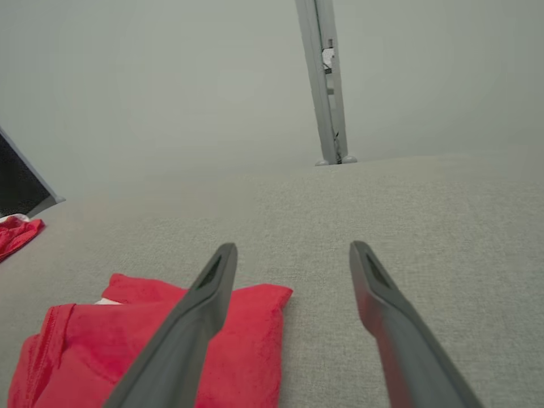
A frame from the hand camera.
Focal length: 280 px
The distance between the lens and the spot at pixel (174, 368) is 0.059 metres.
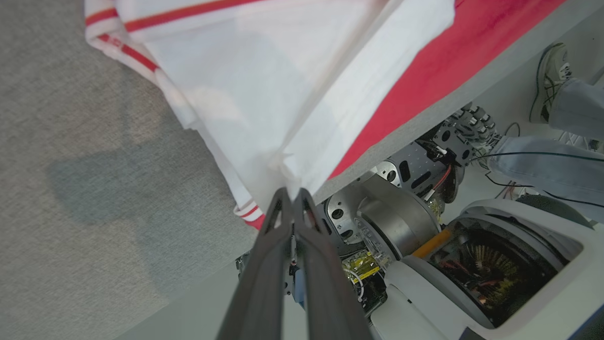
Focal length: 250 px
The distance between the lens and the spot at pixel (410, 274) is 0.286 metres.
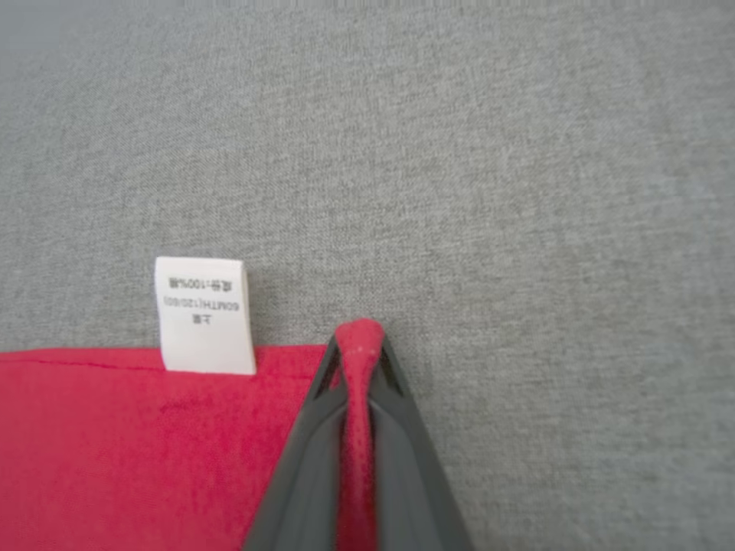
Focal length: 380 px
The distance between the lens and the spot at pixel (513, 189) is 0.100 metres.
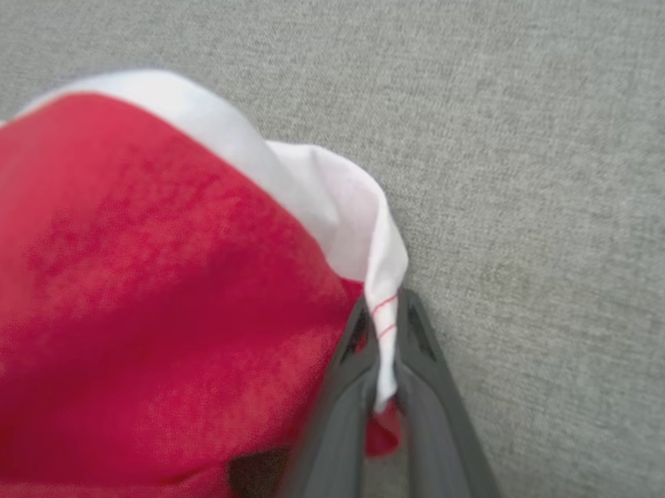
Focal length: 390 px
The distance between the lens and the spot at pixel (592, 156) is 0.087 metres.
